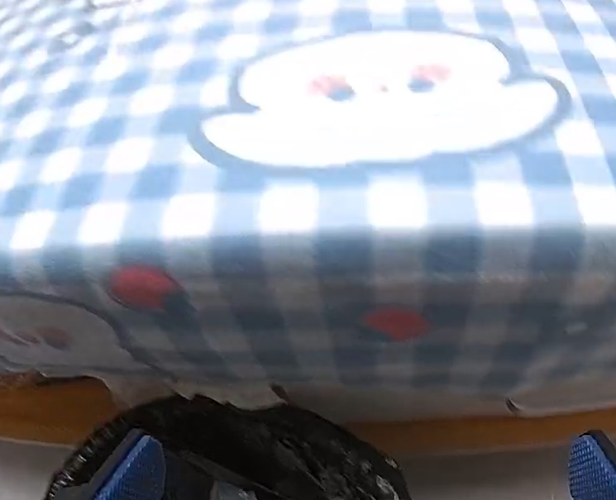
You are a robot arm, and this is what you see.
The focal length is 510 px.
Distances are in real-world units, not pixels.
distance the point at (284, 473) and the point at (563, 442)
Around 9.1 inches, point to point.
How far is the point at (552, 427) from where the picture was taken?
Roughly 14.3 inches.
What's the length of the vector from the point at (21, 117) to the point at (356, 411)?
It comes to 11.1 inches.
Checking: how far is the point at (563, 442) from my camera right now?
Estimated at 14.3 inches.
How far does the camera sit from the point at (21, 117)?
Approximately 7.8 inches.
